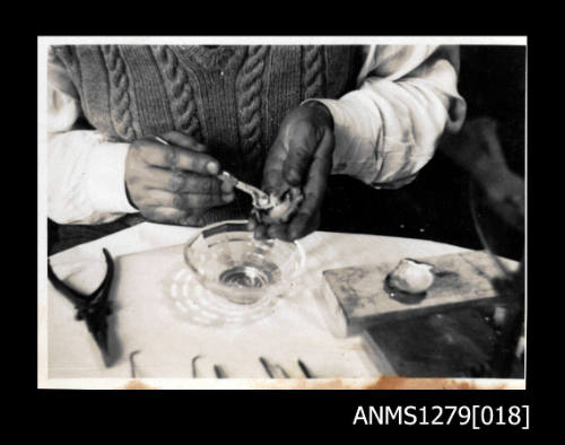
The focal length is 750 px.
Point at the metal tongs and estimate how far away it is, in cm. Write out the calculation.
Location: (241, 185)
Opposite edges: (156, 136), (274, 206)
Size in pixels = √((274 − 156)² + (206 − 136)²) = 137 px
Real size ≈ 14.4 cm
Depth = focal length × real size / size in pixels = 750 × 14.4 / 137 = 78.8 cm
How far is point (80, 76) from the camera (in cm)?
79.3
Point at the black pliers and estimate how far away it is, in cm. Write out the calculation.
Location: (92, 306)
Opposite edges: (48, 259), (111, 364)
Size in pixels = √((111 − 48)² + (364 − 259)²) = 122 px
Real size ≈ 12.5 cm
Depth = focal length × real size / size in pixels = 750 × 12.5 / 122 = 76.8 cm
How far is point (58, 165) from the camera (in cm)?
80.3
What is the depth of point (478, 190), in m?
0.820
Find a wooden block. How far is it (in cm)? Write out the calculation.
Location: (377, 305)
Opposite edges: (328, 305), (511, 267)
Size in pixels = √((511 − 328)² + (305 − 267)²) = 187 px
Real size ≈ 19.5 cm
Depth = focal length × real size / size in pixels = 750 × 19.5 / 187 = 78.2 cm
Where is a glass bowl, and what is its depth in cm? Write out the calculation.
Location: (242, 262)
Opposite edges: (183, 251), (298, 272)
Size in pixels = √((298 − 183)² + (272 − 251)²) = 117 px
Real size ≈ 12.6 cm
Depth = focal length × real size / size in pixels = 750 × 12.6 / 117 = 80.8 cm
